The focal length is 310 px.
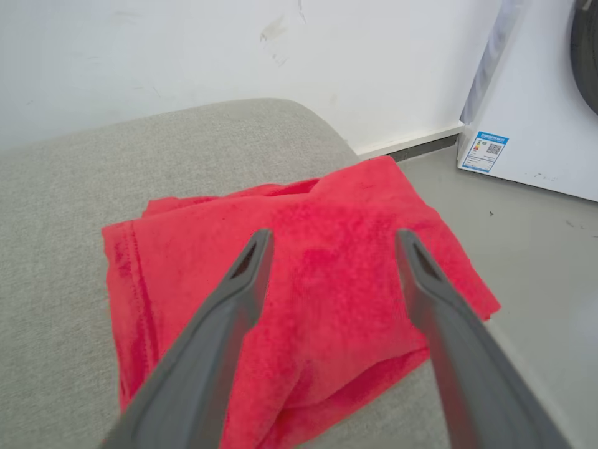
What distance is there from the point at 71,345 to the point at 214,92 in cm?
45.6

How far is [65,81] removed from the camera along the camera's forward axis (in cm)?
44.8

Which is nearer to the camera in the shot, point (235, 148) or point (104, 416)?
point (104, 416)

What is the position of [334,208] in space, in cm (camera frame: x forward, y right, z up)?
(19.5, 2.3, 1.1)

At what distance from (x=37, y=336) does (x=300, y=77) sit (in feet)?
1.73

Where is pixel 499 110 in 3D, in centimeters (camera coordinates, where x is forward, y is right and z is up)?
(61.2, 43.2, 24.7)

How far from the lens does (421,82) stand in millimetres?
658

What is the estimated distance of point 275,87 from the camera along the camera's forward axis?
1.831 feet

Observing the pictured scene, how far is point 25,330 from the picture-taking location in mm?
185

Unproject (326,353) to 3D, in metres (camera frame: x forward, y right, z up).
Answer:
(0.151, 0.014, -0.064)

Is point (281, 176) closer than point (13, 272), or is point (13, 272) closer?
point (13, 272)

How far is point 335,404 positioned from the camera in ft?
0.50

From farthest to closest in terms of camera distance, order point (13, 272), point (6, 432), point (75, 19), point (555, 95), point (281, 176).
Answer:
point (555, 95), point (75, 19), point (281, 176), point (13, 272), point (6, 432)

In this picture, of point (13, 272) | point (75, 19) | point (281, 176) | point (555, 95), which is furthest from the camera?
point (555, 95)

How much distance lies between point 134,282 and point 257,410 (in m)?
0.10

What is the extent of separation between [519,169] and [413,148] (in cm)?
25.8

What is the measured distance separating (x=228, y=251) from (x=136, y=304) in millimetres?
54

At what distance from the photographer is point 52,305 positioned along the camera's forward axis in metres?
0.20

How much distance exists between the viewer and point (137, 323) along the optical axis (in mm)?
162

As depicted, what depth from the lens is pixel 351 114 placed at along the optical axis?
65.3 centimetres

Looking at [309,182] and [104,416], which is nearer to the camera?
[104,416]

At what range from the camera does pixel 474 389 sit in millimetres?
56

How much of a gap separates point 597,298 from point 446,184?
378 mm
